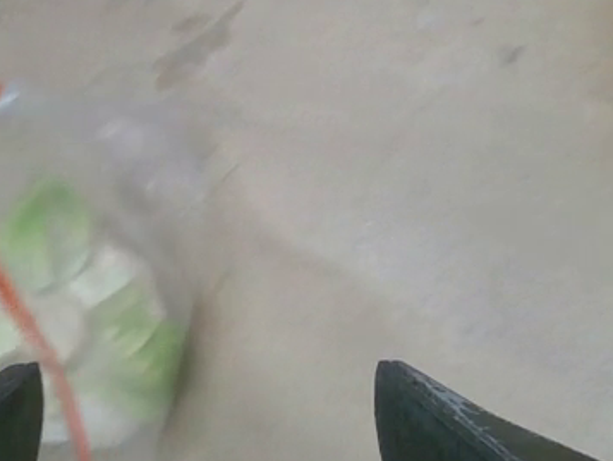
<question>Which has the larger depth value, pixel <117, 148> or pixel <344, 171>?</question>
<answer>Pixel <117, 148></answer>
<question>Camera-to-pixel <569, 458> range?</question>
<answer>~9.7 cm</answer>
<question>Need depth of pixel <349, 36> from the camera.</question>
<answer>~42.1 cm</answer>
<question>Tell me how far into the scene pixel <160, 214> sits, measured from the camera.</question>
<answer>~44.0 cm</answer>
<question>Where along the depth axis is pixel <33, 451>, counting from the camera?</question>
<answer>~13.4 cm</answer>
